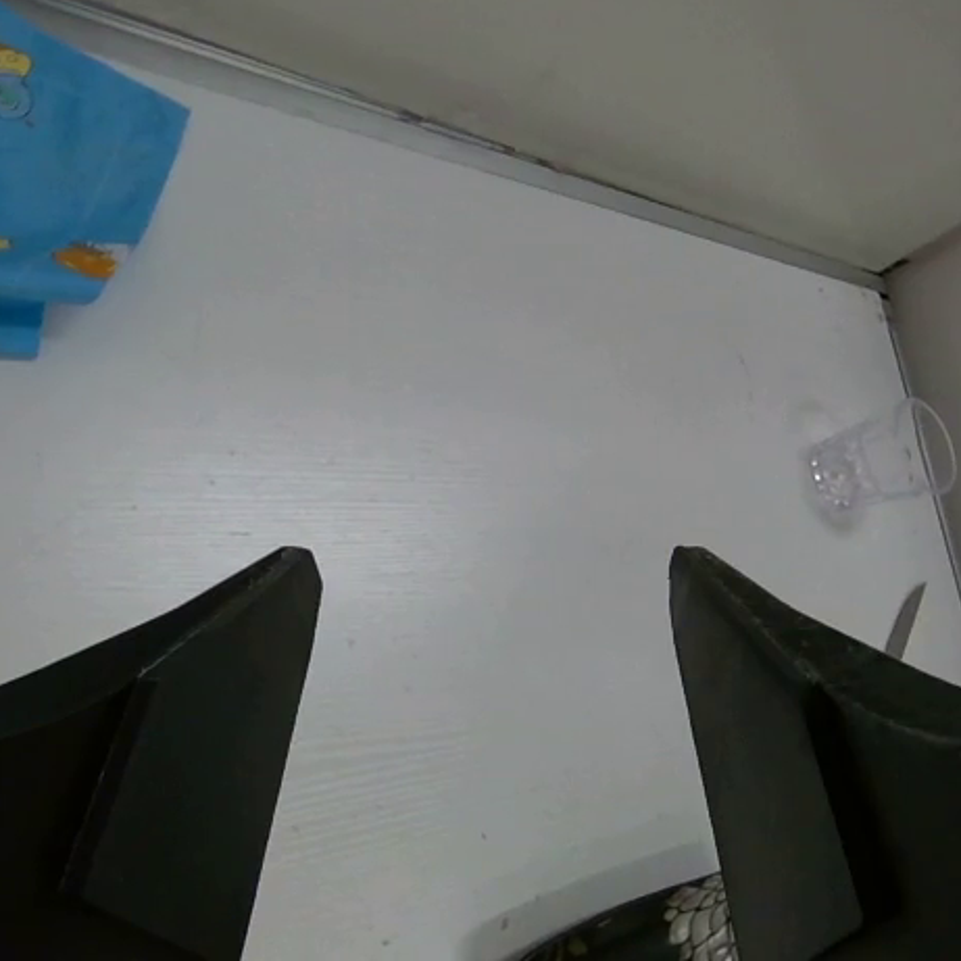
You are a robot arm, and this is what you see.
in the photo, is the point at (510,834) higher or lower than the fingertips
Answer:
Lower
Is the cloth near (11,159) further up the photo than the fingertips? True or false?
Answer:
True
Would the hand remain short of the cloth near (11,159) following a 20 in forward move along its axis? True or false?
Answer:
False
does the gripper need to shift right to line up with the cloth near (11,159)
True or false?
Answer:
False
